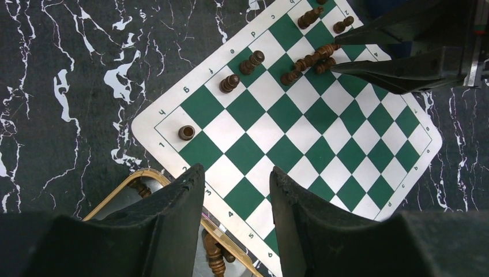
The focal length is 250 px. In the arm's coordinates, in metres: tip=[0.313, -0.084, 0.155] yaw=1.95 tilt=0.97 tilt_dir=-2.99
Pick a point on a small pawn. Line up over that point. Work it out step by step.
Small pawn: pixel (340, 26)
Where the gripper would land: (199, 163)
Error right in the image: about 0.184 m
Error up in the image: about 0.183 m
Image right, in the arm's axes = (cos(yaw), sin(yaw)) = (cos(1.95), sin(1.95)) = (-0.370, 0.929)
Image up, in the arm's axes = (-sin(yaw), cos(yaw)) = (-0.929, -0.370)
Move = error right * image right + error up * image up = 0.184 * (-0.370, 0.929) + 0.183 * (-0.929, -0.370) = (-0.238, 0.103) m
Target = tip + move = (0.313, -0.084) + (-0.238, 0.103) = (0.075, 0.019) m
Length of the move = sqrt((-0.238)^2 + 0.103^2) = 0.259 m
Lined up before moving (within 0.02 m)? 0.259 >= 0.02, so no
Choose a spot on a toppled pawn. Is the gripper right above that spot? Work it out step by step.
Toppled pawn: pixel (229, 83)
Where the gripper would land: (199, 163)
Error right in the image: about 0.026 m
Error up in the image: about 0.086 m
Image right, in the arm's axes = (cos(yaw), sin(yaw)) = (cos(1.95), sin(1.95)) = (-0.370, 0.929)
Image up, in the arm's axes = (-sin(yaw), cos(yaw)) = (-0.929, -0.370)
Move = error right * image right + error up * image up = 0.026 * (-0.370, 0.929) + 0.086 * (-0.929, -0.370) = (-0.090, -0.008) m
Target = tip + move = (0.313, -0.084) + (-0.090, -0.008) = (0.223, -0.092) m
Length of the move = sqrt((-0.090)^2 + (-0.008)^2) = 0.090 m
Lined up (within 0.02 m)? 0.090 >= 0.02, so no
